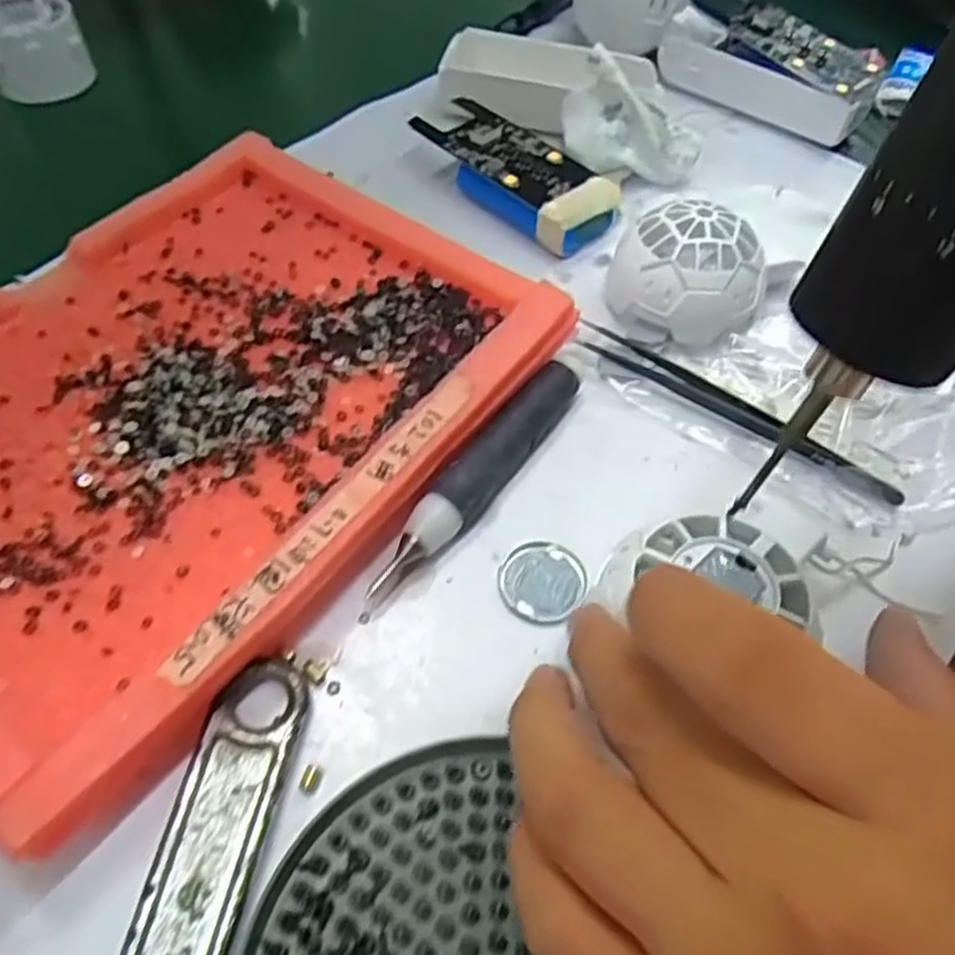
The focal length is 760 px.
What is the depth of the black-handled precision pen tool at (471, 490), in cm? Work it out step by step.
Edge pixels: (577, 373), (361, 614)
Actual span parallel to the image plane: about 11.1 cm
Span in pixels = sqrt((577 - 361)^2 + (614 - 373)^2) = 324 px
Distance = focal length * actual span / span in pixels = 760 * 11.1 / 324 = 26.0 cm
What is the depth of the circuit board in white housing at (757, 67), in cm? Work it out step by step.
Edge pixels: (669, 26), (870, 106)
Actual span parallel to the image plane: about 11.4 cm
Span in pixels = sqrt((870 - 669)^2 + (106 - 26)^2) = 216 px
Distance = focal length * actual span / span in pixels = 760 * 11.4 / 216 = 40.1 cm
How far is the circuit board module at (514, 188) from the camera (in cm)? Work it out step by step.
Edge pixels: (417, 115), (602, 236)
Actual span parallel to the image plane: about 10.2 cm
Span in pixels = sqrt((602 - 417)^2 + (236 - 115)^2) = 221 px
Distance = focal length * actual span / span in pixels = 760 * 10.2 / 221 = 35.1 cm
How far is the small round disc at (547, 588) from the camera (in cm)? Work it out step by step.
Edge pixels: (496, 583), (587, 583)
Actual span parallel to the image plane: about 2.9 cm
Span in pixels = 587 - 496 = 91 px
Distance = focal length * actual span / span in pixels = 760 * 2.9 / 91 = 24.2 cm
